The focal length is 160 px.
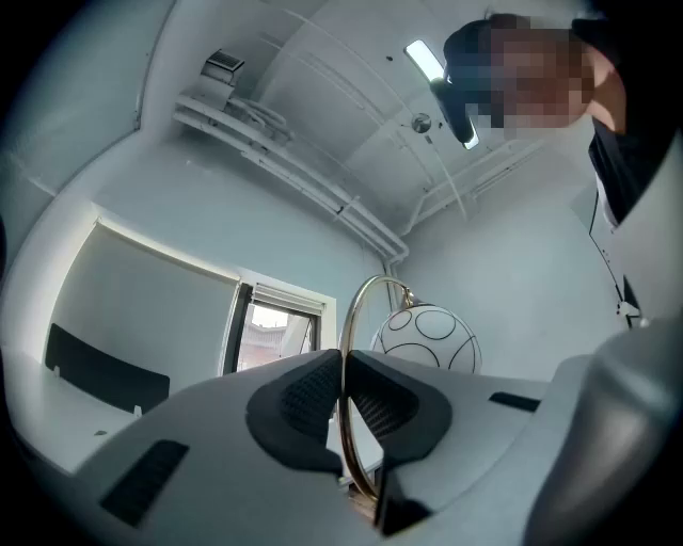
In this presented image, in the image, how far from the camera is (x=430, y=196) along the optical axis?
2210 millimetres

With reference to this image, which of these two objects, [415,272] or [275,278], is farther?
[415,272]

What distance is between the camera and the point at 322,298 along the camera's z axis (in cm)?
143.4

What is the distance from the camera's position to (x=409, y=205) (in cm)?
244.0

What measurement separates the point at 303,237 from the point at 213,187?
913mm

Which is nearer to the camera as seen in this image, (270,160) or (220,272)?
(220,272)

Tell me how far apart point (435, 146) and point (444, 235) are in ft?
4.14

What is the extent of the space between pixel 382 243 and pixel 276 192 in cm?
148.1

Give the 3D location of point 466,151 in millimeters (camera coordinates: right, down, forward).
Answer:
(1775, -1697, 1598)

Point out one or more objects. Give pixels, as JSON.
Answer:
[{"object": "stem", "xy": [350, 324]}, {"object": "globe", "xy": [428, 339]}]

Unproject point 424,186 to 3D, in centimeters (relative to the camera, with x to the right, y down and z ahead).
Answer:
(128.2, -132.6, 213.9)

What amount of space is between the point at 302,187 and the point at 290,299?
1079mm

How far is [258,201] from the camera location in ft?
4.30

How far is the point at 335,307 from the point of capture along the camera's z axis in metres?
1.42

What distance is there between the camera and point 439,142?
156.9cm

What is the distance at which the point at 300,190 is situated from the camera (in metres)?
1.48

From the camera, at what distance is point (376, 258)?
2.38 metres

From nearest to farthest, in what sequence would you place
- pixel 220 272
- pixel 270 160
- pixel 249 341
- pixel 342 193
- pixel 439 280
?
pixel 220 272
pixel 249 341
pixel 270 160
pixel 342 193
pixel 439 280
